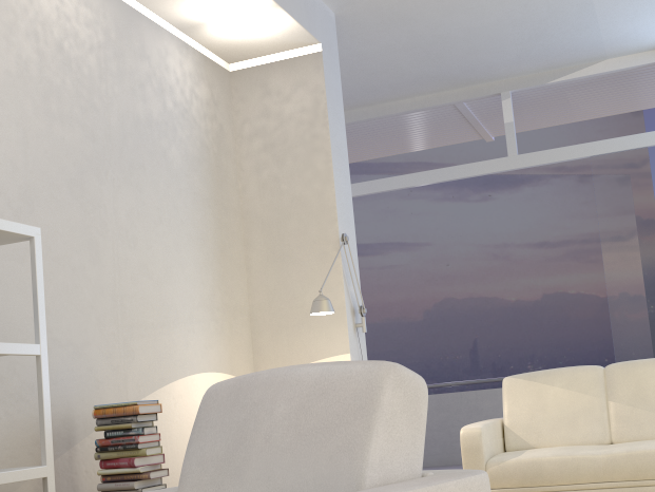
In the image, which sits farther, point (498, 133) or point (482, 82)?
point (498, 133)

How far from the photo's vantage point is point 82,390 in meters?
4.59

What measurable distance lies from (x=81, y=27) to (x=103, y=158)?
2.29 feet

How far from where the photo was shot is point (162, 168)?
18.6 ft

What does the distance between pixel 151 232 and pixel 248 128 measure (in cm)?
152

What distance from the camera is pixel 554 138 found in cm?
1524

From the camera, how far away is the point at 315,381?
7.11 feet

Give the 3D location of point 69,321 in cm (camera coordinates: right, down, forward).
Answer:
(-126, 37, 457)

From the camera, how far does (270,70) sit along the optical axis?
6661mm

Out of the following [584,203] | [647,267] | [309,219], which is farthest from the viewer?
[584,203]

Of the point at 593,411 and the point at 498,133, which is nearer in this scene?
the point at 593,411

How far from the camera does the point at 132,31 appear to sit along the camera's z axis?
558 cm

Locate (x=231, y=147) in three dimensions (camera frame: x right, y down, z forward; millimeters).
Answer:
(-669, -687, 6615)

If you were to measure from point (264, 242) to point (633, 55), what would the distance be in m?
3.98

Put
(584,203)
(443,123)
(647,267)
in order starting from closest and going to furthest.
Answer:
(647,267) → (443,123) → (584,203)

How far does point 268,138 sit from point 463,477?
4.84 m

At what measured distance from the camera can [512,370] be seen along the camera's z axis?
540 inches

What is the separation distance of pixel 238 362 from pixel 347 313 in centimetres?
80

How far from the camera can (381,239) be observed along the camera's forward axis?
13.4m

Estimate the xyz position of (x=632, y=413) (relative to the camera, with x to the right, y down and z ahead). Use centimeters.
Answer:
(182, 100, 549)

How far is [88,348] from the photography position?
4682 millimetres

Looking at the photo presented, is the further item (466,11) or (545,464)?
(466,11)

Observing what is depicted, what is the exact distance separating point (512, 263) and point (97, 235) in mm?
9972
